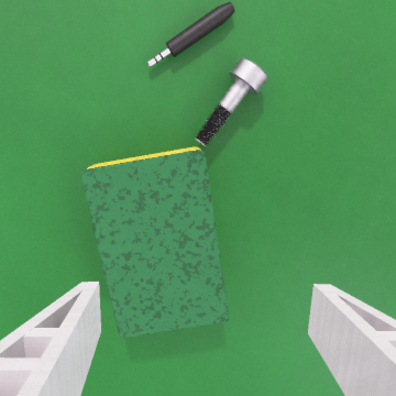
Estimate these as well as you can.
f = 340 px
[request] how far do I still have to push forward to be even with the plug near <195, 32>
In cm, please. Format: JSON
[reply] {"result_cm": 10.6}
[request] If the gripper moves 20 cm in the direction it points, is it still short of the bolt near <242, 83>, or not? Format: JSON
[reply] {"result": false}
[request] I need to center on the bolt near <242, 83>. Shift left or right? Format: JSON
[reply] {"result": "right"}
